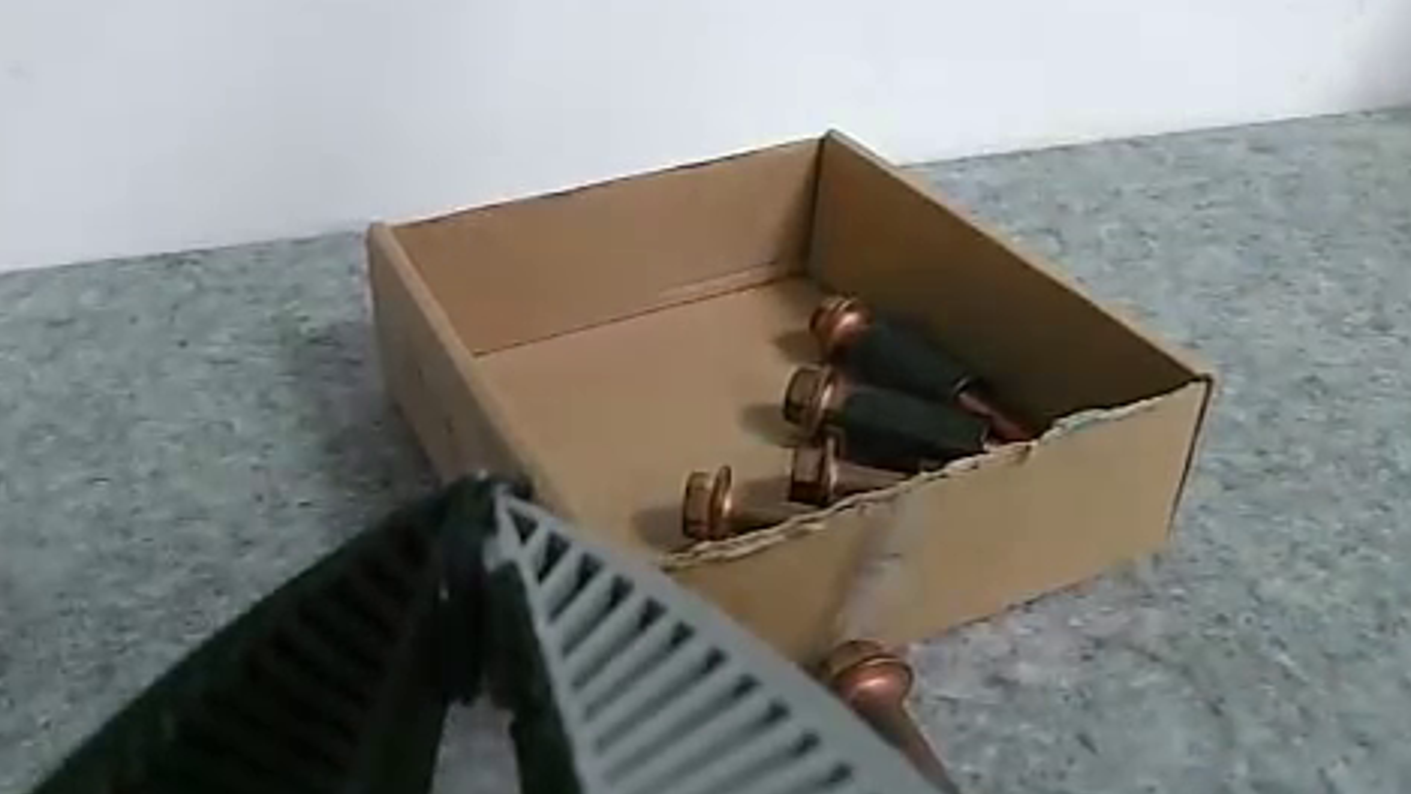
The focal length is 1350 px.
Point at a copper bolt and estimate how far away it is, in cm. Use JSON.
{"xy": [873, 678], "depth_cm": 27.2}
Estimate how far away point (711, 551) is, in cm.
25.7
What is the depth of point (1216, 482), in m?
0.345
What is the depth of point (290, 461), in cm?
36.4
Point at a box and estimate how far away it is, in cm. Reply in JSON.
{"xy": [594, 344], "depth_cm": 40.6}
